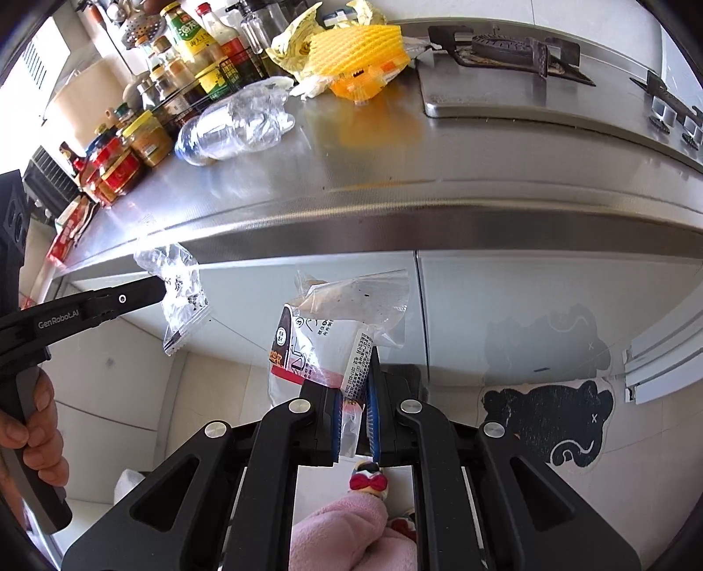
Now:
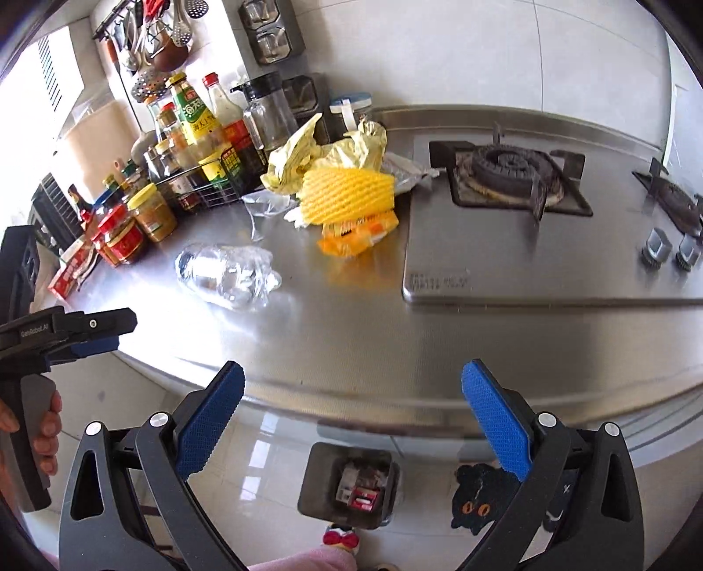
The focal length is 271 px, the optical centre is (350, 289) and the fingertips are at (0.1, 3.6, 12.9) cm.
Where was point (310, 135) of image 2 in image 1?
[312, 18]
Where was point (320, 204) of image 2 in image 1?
[329, 55]
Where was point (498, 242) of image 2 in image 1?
[510, 83]
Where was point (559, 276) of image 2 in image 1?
[576, 108]
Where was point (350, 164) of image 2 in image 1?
[355, 26]
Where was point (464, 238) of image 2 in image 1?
[476, 80]
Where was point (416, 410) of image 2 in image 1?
[459, 187]
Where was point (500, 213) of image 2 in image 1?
[506, 71]
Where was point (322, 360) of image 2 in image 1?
[346, 168]
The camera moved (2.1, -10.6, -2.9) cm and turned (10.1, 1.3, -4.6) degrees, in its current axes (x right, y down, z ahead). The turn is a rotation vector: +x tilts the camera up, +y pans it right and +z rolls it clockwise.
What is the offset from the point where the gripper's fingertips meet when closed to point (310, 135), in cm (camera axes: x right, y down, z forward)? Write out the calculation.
Same point in image 1: (312, 18)
Lens distortion: too large to triangulate
Depth ≈ 27.7 cm
Right of the camera ≈ -4.7 cm
Down from the camera ≈ -17.9 cm
From the fingertips = (right, down, depth) − fingertips = (-4.7, -17.9, 27.7) − (0.1, 3.6, 12.9) = (-4.8, -21.5, 14.8) cm
Would closing now pinch that exact spot? no
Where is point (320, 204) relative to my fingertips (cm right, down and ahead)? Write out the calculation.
Same point in image 1: (329, 55)
Lens distortion: too large to triangulate
Depth ≈ 24.8 cm
Right of the camera ≈ -2.8 cm
Down from the camera ≈ -8.0 cm
From the fingertips = (right, down, depth) − fingertips = (-2.8, -8.0, 24.8) − (0.1, 3.6, 12.9) = (-2.9, -11.6, 11.9) cm
Would closing now pinch that exact spot? no
